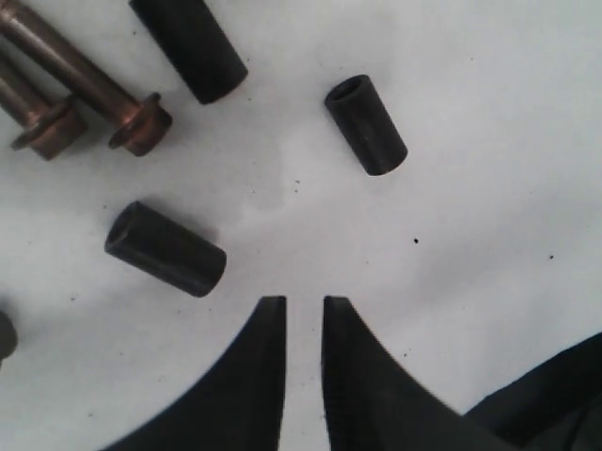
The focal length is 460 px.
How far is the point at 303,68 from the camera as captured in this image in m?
0.159

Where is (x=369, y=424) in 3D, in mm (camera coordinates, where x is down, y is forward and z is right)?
(31, 65, 9)

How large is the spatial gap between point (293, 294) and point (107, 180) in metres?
0.081

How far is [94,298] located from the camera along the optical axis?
0.488ft

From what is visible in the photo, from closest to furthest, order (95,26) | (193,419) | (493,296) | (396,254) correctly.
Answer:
(193,419) < (95,26) < (396,254) < (493,296)

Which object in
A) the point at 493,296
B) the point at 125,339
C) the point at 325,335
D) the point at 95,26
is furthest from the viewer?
the point at 493,296

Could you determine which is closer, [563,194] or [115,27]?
[115,27]

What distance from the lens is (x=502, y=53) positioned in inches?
7.70

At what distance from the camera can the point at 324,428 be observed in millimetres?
207

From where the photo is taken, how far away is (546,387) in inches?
10.74

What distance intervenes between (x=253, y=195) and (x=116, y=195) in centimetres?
4.5

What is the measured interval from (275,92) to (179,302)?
0.079m

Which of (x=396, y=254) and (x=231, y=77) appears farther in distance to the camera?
(x=396, y=254)

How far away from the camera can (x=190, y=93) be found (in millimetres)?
145

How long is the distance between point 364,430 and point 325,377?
0.047 m

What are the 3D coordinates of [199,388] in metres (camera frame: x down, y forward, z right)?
(0.030, 0.076, -0.016)

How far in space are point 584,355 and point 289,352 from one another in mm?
200

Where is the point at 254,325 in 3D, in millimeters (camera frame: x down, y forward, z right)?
(25, 98, -10)

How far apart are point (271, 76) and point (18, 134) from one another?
0.076m

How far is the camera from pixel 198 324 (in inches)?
6.59

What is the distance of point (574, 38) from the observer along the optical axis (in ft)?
0.695

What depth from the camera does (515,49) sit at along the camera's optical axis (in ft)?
0.651

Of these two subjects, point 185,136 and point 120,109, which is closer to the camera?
point 120,109
